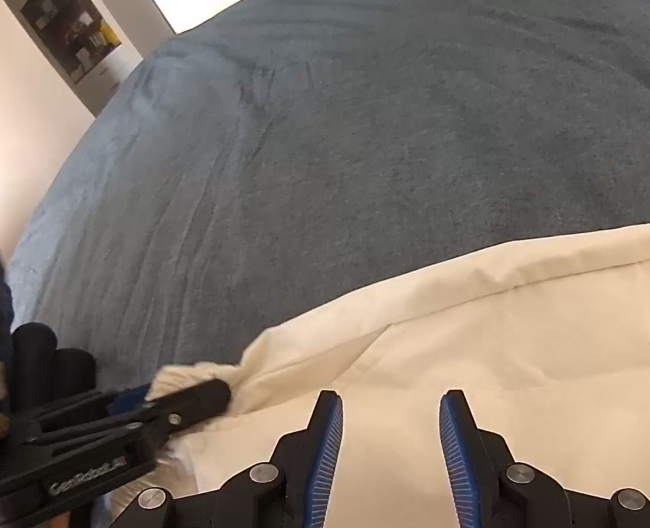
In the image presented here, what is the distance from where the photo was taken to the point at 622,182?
16.5 cm

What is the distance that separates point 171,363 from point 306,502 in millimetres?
196

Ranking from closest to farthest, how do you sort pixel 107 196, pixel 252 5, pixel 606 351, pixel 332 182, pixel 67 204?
pixel 606 351, pixel 332 182, pixel 107 196, pixel 67 204, pixel 252 5

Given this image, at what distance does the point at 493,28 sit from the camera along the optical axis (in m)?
0.308

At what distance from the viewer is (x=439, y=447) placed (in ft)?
0.436

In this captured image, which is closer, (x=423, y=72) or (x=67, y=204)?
(x=423, y=72)

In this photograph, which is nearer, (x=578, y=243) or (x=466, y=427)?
(x=466, y=427)

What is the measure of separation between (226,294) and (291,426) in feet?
0.357

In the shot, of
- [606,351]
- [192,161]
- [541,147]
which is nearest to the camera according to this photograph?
[606,351]

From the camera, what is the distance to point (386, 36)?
37.5cm

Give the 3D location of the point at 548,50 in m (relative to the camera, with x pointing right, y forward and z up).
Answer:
(0.184, 0.256, 0.195)

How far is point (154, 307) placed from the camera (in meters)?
0.276

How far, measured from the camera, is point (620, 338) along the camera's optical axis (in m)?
0.116

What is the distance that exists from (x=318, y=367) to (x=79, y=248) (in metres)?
0.426

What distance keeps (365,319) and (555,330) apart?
84 mm

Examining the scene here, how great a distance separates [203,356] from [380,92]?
0.817 ft

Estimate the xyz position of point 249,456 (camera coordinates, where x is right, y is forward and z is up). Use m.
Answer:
(-0.038, 0.162, -0.088)

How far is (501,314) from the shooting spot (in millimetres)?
147

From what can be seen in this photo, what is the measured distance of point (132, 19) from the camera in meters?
2.374

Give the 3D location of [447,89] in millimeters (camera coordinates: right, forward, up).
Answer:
(91, 269, 140)

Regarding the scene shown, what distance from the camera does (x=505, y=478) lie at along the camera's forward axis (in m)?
0.065

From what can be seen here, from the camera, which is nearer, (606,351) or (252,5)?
(606,351)

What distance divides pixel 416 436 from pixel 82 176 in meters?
0.770
